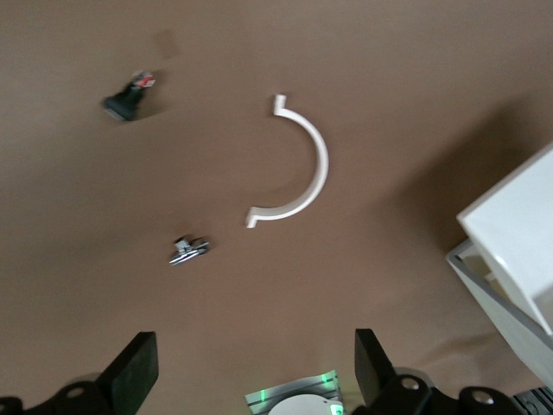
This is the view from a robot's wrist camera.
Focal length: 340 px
| end effector lateral offset to the small black switch | Left 16.7 cm |
| the small black switch distance from viewpoint | 39.7 cm |
| planar end effector move to the white curved strip | Right 7.2 cm and up 10.1 cm |
| TCP advance needed to reach the white curved strip | 33.0 cm |
